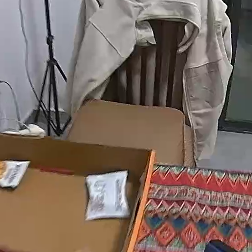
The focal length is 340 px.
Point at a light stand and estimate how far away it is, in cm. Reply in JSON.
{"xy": [49, 15], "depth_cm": 158.3}
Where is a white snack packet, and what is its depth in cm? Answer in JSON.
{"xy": [107, 194], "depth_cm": 50.9}
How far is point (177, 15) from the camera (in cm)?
99.5
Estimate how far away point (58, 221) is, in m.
0.486
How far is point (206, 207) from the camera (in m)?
0.499
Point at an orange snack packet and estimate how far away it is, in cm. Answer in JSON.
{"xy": [3, 174], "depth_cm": 55.4}
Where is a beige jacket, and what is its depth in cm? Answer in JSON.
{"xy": [120, 27], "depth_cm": 105.8}
